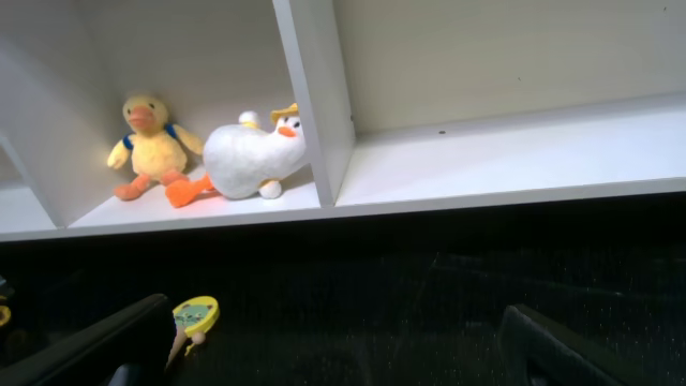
Moving the white goose plush located at (x=252, y=159) over to the yellow duck plush located at (x=149, y=145) requires a horizontal shift in the frame to the left.
Going from the yellow paddle toy located at (x=193, y=318) to the white goose plush located at (x=252, y=159) in camera left/right, up/down and forward/back terms: 5.5 centimeters right, 15.3 centimeters up and 0.7 centimeters forward.
Looking at the image, the yellow duck plush located at (x=149, y=145) is positioned relative to the yellow paddle toy in this vertical direction: up.
